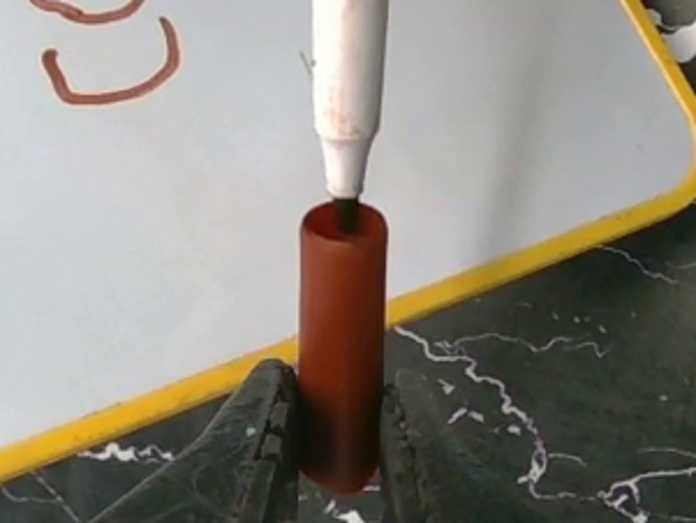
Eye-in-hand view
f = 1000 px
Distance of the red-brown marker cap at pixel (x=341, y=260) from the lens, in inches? 4.7 inches
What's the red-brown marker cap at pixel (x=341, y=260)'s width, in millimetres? 11 millimetres
